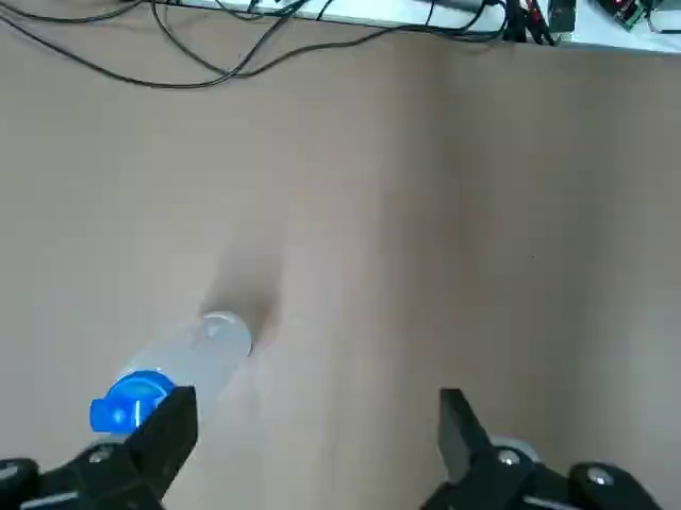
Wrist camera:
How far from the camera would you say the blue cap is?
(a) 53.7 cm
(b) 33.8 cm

(b) 33.8 cm

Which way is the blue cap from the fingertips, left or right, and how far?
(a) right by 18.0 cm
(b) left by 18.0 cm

(b) left by 18.0 cm

